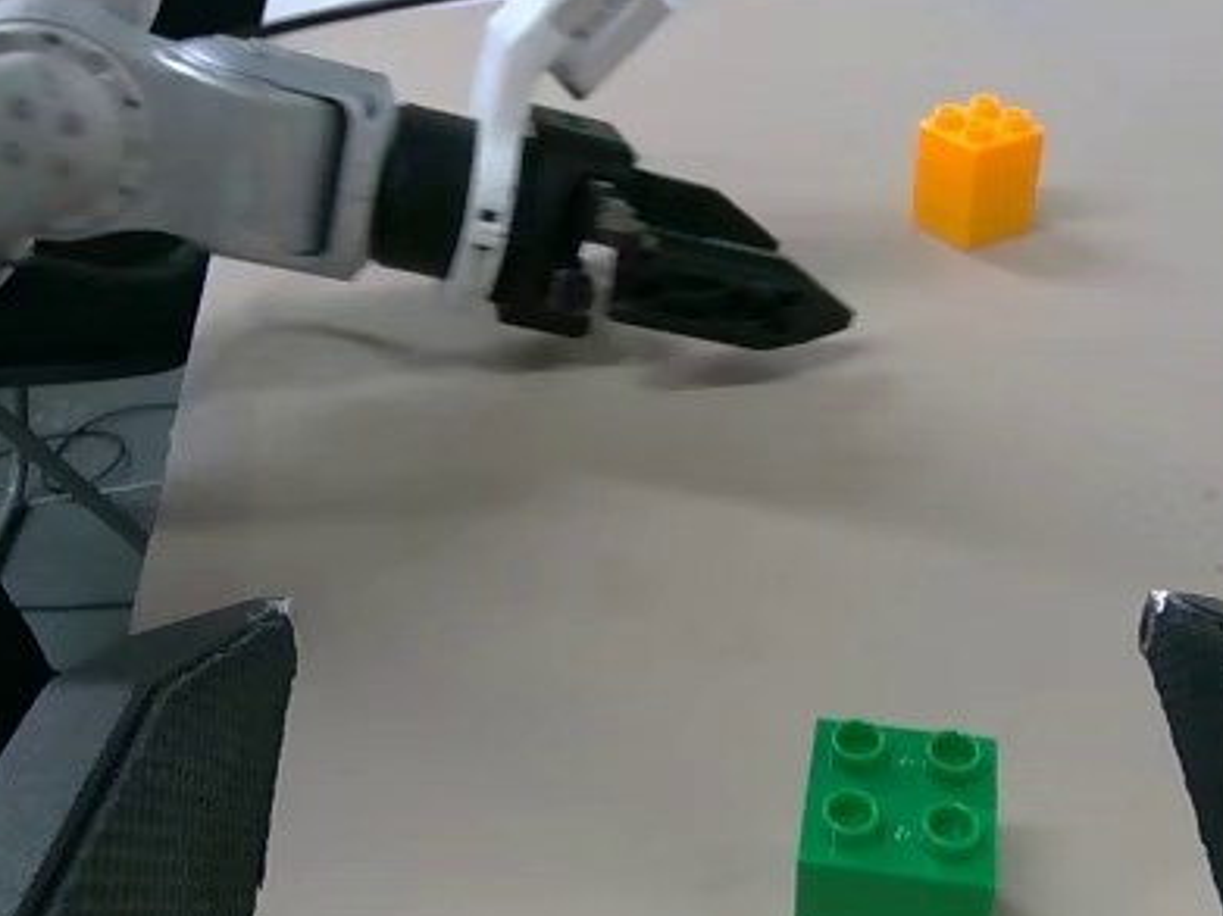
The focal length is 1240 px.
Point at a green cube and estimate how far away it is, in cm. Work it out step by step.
Position in the image: (902, 798)
Endpoints: (806, 821), (995, 848)
Apparent span = √((995 − 806)² + (848 − 821)²) = 191 px
Physical span ≈ 3.0 cm
Depth = focal length × physical span ÷ apparent span = 1240 × 3.0 ÷ 191 = 19.5 cm
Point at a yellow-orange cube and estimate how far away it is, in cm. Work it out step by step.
Position in the image: (977, 148)
Endpoints: (971, 249), (985, 96)
Apparent span = √((985 − 971)² + (249 − 96)²) = 154 px
Physical span ≈ 5.3 cm
Depth = focal length × physical span ÷ apparent span = 1240 × 5.3 ÷ 154 = 42.7 cm
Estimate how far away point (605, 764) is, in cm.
25.4
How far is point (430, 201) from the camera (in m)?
0.343
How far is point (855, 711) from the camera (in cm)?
25.8
